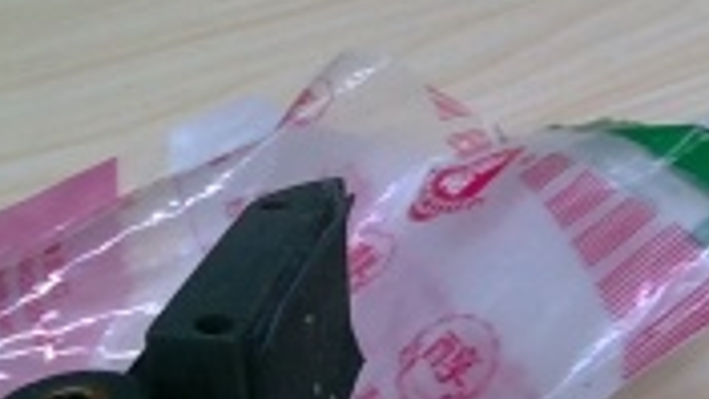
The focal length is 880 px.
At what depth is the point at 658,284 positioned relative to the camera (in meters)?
0.145

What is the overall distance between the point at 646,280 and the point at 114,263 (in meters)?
0.102

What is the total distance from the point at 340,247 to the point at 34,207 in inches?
5.81

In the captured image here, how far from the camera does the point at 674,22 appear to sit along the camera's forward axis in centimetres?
26.5

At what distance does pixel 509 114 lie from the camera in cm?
25.2

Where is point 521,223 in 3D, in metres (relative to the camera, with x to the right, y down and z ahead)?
(0.032, 0.005, 0.163)

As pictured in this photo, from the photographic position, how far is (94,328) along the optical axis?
6.87 inches

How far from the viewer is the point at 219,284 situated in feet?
0.272

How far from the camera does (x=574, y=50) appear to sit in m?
0.265

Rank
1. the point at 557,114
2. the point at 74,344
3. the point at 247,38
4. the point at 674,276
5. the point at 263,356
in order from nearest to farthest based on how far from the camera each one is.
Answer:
1. the point at 263,356
2. the point at 674,276
3. the point at 74,344
4. the point at 557,114
5. the point at 247,38

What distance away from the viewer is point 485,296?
0.155 meters

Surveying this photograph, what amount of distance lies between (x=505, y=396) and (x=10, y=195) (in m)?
0.181

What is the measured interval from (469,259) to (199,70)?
0.523ft

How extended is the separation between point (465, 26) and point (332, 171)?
11.4cm

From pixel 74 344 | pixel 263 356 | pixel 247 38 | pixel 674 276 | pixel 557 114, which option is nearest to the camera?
pixel 263 356

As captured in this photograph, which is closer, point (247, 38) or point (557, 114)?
point (557, 114)

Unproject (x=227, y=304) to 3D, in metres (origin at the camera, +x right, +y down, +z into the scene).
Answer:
(-0.011, 0.009, 0.079)

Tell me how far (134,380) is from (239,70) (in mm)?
223

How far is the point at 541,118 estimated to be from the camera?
0.248m

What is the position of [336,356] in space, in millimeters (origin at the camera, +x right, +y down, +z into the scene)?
(-2, 17, 95)

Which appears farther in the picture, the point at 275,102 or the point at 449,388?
the point at 275,102

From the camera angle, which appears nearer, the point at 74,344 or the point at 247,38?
the point at 74,344

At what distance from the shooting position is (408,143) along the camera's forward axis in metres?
0.194
